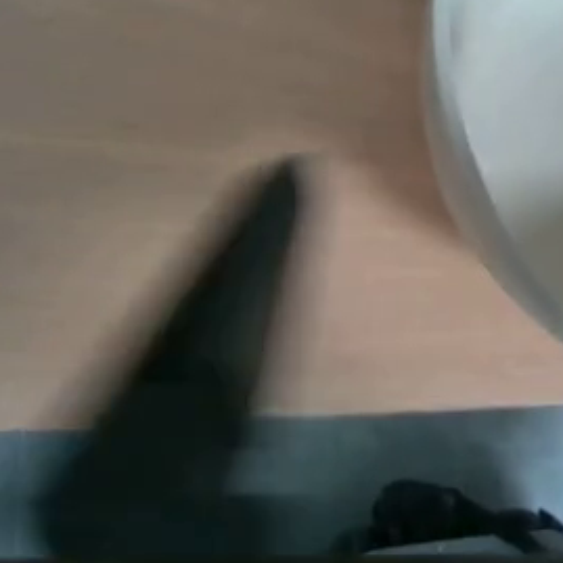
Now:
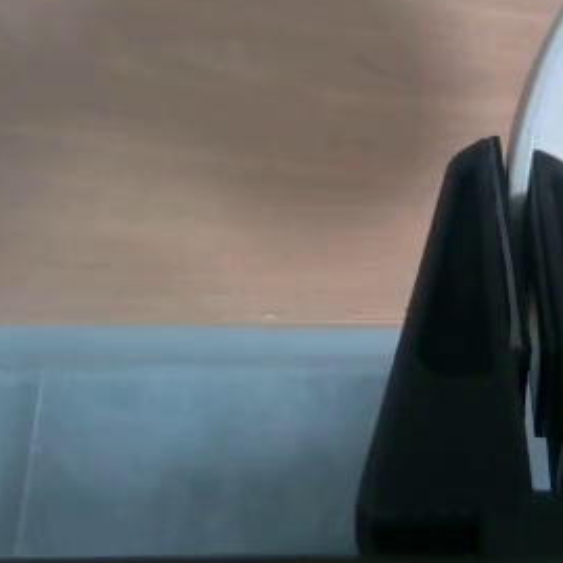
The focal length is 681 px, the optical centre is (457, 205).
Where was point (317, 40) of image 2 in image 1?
out of view
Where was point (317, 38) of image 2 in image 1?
out of view
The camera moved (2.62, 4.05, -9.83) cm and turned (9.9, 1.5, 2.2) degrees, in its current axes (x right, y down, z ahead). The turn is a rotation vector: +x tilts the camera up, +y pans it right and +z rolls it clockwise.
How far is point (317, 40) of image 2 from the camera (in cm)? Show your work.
Same point in image 1: out of view, so can't triangulate
Estimated depth ≈ 27.2 cm
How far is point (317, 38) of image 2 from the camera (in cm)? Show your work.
Same point in image 1: out of view, so can't triangulate
Estimated depth ≈ 27.2 cm
